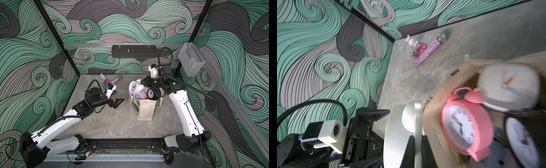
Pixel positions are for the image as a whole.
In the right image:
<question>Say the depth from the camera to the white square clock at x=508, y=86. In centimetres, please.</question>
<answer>The white square clock at x=508, y=86 sits about 18.3 centimetres away.</answer>
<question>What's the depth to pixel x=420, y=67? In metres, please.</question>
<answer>Maybe 0.598 metres.</answer>
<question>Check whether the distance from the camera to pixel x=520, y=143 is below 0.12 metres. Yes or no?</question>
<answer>no</answer>
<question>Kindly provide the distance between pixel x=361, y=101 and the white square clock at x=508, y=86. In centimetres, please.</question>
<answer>Just about 83.5 centimetres.</answer>
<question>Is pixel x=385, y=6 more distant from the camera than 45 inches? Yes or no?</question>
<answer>no</answer>
